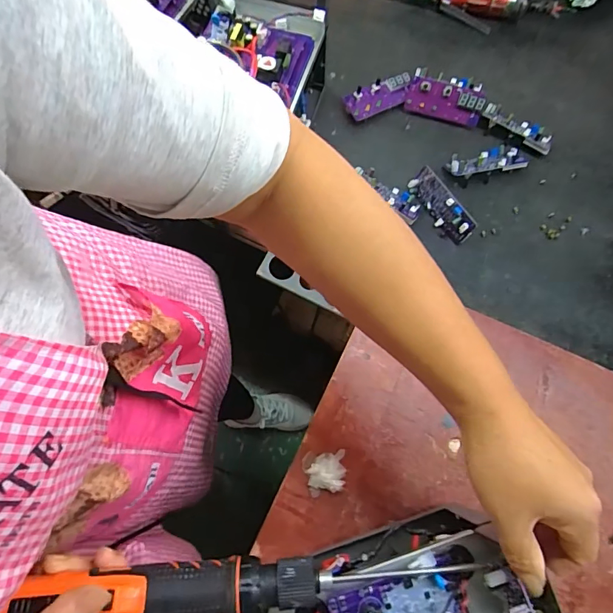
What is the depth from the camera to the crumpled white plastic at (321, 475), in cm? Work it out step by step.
Opposite edges: (312, 453), (313, 496)
Actual size parallel to the image plane ≈ 4.8 cm
Size in the image = sqrt((313 - 312)^2 + (496 - 453)^2) = 43 px
Focal length ≈ 430 px
Depth = focal length * actual size / size in the image = 430 * 4.8 / 43 = 48.0 cm
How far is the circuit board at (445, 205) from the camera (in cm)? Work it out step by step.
Opposite edges: (414, 177), (466, 239)
Actual size parallel to the image plane ≈ 11.4 cm
Size in the image = sqrt((466 - 414)^2 + (239 - 177)^2) = 81 px
Depth = focal length * actual size / size in the image = 430 * 11.4 / 81 = 60.5 cm
